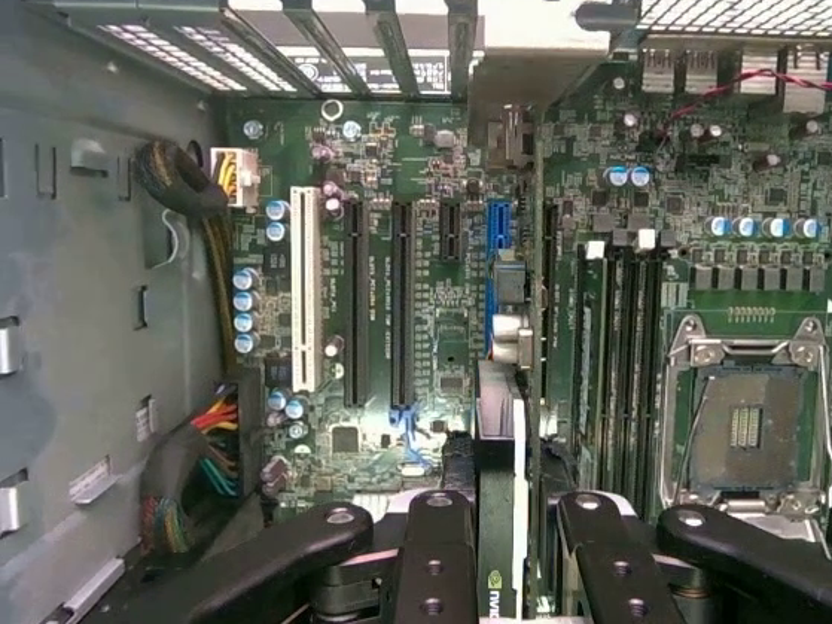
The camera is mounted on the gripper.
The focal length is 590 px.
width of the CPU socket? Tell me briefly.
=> 3.1 inches wide.
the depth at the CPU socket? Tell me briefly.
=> Around 10.5 inches.
